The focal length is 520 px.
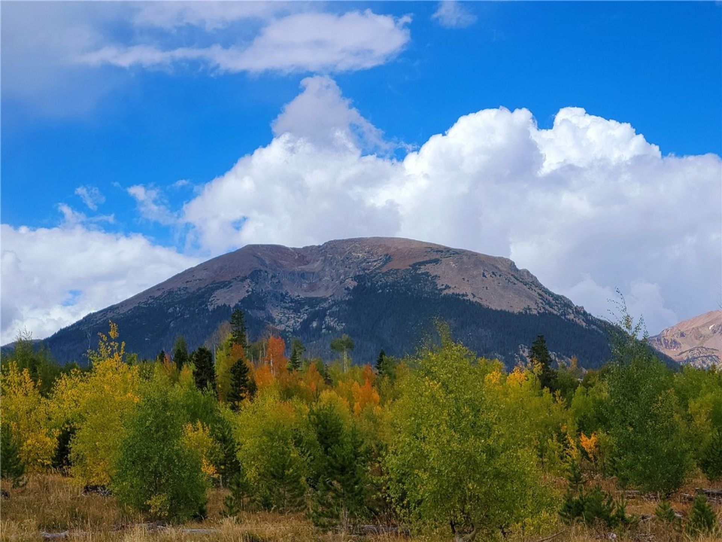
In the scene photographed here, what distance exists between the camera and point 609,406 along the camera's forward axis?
41.0m

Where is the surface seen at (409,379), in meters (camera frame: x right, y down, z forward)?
(3.75, 8.44, 40.03)

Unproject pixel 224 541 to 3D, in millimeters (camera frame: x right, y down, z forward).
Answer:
(-4229, 8393, 16016)

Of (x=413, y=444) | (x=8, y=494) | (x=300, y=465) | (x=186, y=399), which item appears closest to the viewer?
(x=413, y=444)

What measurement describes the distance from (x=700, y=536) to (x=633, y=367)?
25029 mm

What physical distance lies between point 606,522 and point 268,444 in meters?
30.6

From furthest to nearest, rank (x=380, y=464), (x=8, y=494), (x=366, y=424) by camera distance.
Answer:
(x=366, y=424), (x=8, y=494), (x=380, y=464)

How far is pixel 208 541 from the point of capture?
16.0m

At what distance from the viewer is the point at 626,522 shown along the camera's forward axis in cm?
2384

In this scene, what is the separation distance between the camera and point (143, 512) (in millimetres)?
31516

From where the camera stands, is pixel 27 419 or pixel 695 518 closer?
pixel 695 518

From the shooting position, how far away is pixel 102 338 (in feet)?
147

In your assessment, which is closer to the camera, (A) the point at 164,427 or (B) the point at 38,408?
(A) the point at 164,427

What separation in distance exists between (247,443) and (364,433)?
23702 millimetres

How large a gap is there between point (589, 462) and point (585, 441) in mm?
6696

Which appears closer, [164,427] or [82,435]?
[164,427]

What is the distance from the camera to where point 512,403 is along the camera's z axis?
2004 inches

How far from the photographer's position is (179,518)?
30594mm

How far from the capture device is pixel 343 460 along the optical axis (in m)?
37.3

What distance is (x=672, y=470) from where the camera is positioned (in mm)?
36562

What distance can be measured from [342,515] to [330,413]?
24742 millimetres

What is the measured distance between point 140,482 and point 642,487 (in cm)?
3483

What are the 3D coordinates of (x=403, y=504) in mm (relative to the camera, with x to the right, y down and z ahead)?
(1573, 8601, 19031)
